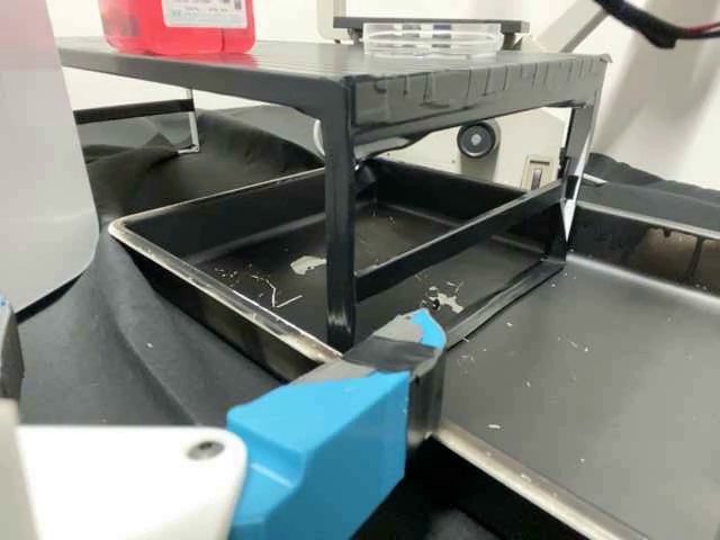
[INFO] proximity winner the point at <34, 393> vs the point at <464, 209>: the point at <34, 393>
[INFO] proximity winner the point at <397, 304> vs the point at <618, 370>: the point at <618, 370>
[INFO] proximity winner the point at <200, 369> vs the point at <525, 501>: the point at <525, 501>
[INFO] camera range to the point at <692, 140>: 56.3 centimeters
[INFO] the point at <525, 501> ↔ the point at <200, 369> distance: 15.5 centimeters
